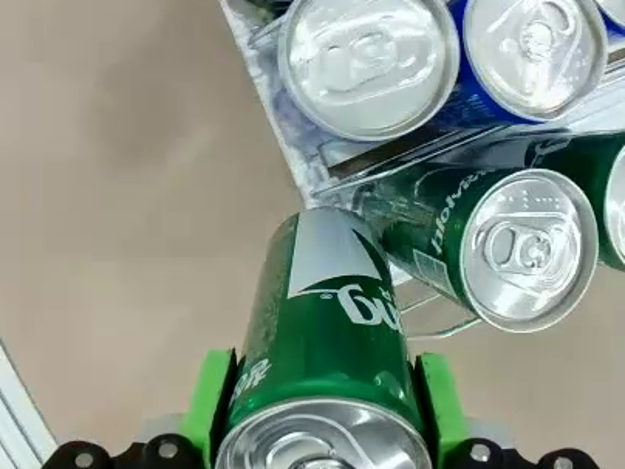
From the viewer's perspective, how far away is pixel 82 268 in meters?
0.295

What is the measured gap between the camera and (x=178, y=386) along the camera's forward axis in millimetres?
309

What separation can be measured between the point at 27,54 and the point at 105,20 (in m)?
0.050

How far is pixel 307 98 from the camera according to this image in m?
0.153

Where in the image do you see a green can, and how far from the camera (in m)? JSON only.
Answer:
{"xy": [325, 375], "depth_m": 0.110}

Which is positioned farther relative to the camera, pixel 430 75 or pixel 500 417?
pixel 500 417

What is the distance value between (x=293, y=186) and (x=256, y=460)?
7.90 inches

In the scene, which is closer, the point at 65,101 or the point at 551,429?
the point at 65,101

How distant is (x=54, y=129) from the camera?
28.2 cm

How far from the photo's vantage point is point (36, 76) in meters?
0.276

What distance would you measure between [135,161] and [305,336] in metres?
0.198

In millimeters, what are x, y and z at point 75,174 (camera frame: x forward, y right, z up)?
(287, -131, 33)

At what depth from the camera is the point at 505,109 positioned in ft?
0.519

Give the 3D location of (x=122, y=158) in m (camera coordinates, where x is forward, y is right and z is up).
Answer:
(0.287, -0.102, 0.041)

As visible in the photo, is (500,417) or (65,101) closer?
(65,101)

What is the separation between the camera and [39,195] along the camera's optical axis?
287 millimetres

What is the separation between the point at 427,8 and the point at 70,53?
0.697ft

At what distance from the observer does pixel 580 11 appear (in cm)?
15.7
